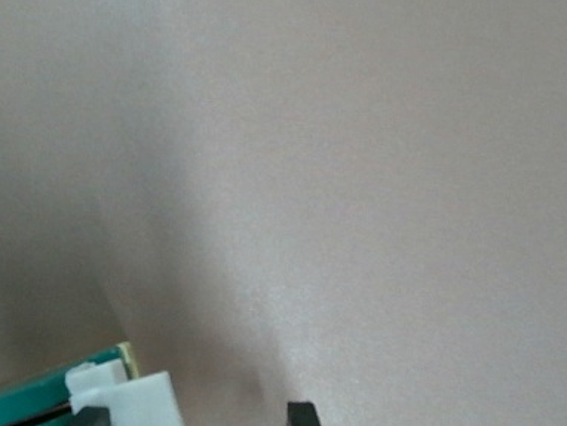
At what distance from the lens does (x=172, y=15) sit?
22.2 centimetres

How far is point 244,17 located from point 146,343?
0.428 feet

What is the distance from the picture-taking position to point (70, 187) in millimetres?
205

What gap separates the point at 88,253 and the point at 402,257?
0.117 metres

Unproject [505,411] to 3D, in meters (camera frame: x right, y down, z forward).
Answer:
(0.082, 0.074, 0.218)

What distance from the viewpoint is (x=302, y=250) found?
0.215 metres

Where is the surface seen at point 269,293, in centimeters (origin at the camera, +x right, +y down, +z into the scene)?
(-0.6, 2.9, 21.1)

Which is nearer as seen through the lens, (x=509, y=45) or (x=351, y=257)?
(x=351, y=257)

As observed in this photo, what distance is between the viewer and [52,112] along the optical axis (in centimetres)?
20.8

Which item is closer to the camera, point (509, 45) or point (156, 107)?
point (156, 107)

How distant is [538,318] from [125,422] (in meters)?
0.160

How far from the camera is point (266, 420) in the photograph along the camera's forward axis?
0.204 metres

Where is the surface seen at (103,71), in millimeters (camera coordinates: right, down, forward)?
(-68, -53, 214)

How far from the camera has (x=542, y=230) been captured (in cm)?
23.2

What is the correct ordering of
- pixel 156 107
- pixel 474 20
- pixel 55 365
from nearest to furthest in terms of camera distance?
pixel 55 365, pixel 156 107, pixel 474 20

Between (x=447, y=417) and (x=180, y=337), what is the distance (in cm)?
10.2

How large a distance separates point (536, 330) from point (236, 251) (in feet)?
0.387

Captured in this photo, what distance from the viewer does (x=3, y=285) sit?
195 mm

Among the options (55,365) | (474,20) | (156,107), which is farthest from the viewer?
(474,20)

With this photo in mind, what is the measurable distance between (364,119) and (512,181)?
0.063m

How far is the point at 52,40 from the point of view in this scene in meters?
0.212

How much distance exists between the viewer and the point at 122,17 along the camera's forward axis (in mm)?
218

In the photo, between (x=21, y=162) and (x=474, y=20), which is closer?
(x=21, y=162)
